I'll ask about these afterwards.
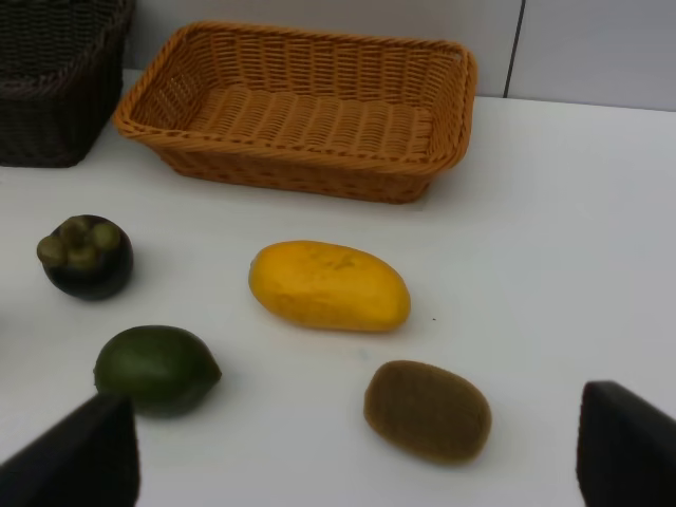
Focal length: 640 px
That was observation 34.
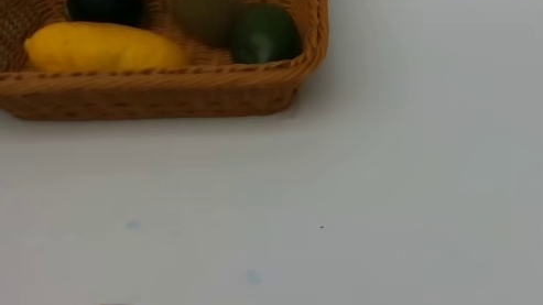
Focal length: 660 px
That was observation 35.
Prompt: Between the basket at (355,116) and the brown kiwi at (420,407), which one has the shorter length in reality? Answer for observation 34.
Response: The brown kiwi.

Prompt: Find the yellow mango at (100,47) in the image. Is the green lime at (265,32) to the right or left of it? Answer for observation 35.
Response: Right.

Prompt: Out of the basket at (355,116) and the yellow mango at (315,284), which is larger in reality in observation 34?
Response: The basket.

